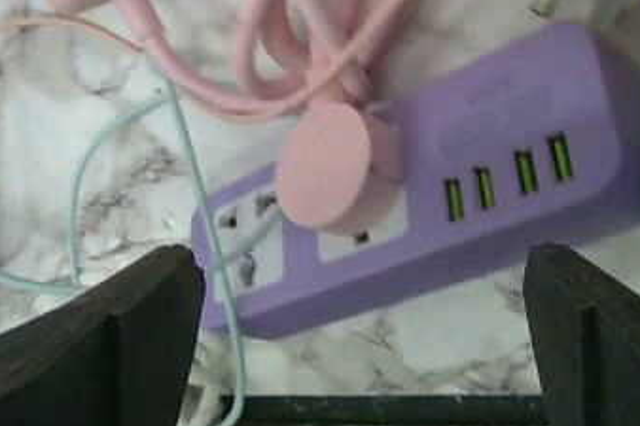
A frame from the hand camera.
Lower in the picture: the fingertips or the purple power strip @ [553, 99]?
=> The fingertips are lower in the picture.
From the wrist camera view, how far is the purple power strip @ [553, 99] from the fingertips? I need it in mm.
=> Around 66 millimeters, I'd say.
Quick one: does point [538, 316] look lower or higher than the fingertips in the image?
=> Point [538, 316] is lower in the image.
